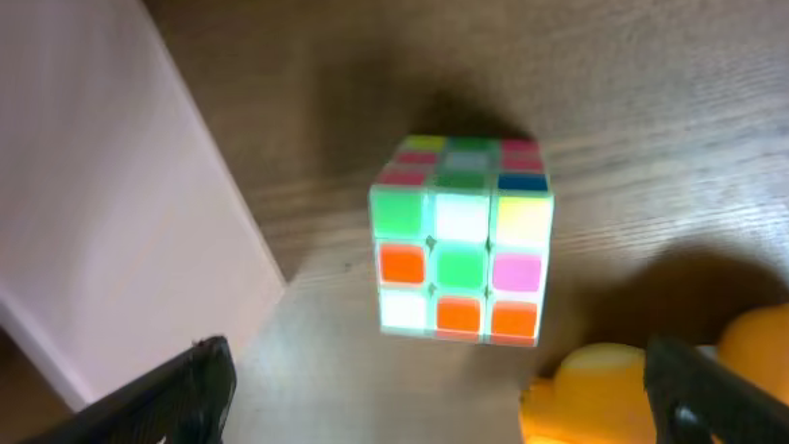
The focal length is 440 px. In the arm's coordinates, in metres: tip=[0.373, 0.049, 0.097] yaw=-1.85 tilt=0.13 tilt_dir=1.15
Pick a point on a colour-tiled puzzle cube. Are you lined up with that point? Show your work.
Colour-tiled puzzle cube: pixel (460, 193)
Where the gripper would land: (449, 245)
Error right in the picture ≈ 0.003 m
Error up in the picture ≈ 0.018 m
Picture right, in the arm's axes = (cos(yaw), sin(yaw)) = (cos(-1.85), sin(-1.85)) = (-0.276, -0.961)
Picture up, in the arm's axes = (-sin(yaw), cos(yaw)) = (0.961, -0.276)
Move = error right · picture right + error up · picture up = 0.003 · (-0.276, -0.961) + 0.018 · (0.961, -0.276) = (0.016, -0.008) m
New position = tip + move = (0.373, 0.049) + (0.016, -0.008) = (0.389, 0.041) m
Length of the move = √(0.016² + (-0.008)²) = 0.018 m
Lined up (within 0.02 m)? 0.018 < 0.02, so yes
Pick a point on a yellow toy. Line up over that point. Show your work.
Yellow toy: pixel (586, 408)
Where the gripper would land: (449, 245)
Error right in the picture ≈ 0.057 m
Error up in the picture ≈ -0.078 m
Picture right, in the arm's axes = (cos(yaw), sin(yaw)) = (cos(-1.85), sin(-1.85)) = (-0.276, -0.961)
Picture up, in the arm's axes = (-sin(yaw), cos(yaw)) = (0.961, -0.276)
Move = error right · picture right + error up · picture up = 0.057 · (-0.276, -0.961) + (-0.078) · (0.961, -0.276) = (-0.091, -0.033) m
New position = tip + move = (0.373, 0.049) + (-0.091, -0.033) = (0.282, 0.016) m
Length of the move = √((-0.091)² + (-0.033)²) = 0.097 m
Lined up before moving (within 0.02 m)? 0.097 ≥ 0.02, so no
